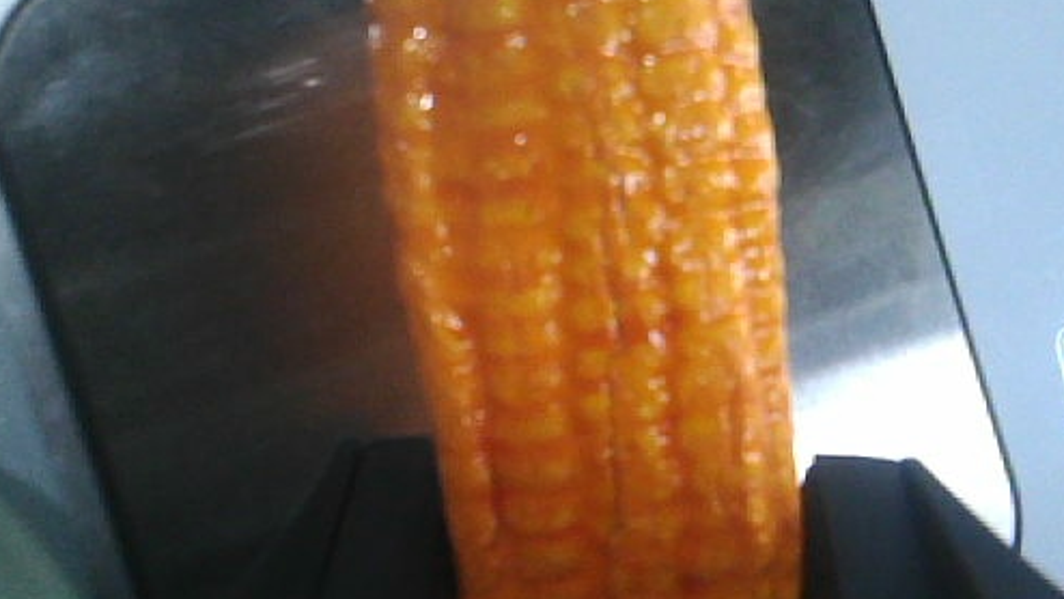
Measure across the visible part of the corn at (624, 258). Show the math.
Actual size ≈ 3.5 cm
Edge pixels: (402, 273), (778, 249)
Apparent size = √((778 - 402)² + (273 - 249)²) = 377 px
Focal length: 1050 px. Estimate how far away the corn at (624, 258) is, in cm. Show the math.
Depth = focal length · actual size / apparent size = 1050 · 3.5 / 377 = 9.7 cm
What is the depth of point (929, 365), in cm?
18.5
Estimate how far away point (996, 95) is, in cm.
24.6
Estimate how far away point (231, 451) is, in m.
0.137
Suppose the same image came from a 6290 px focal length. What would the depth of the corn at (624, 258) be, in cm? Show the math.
Depth = focal length · actual size / apparent size = 6290 · 3.5 / 377 = 58.4 cm
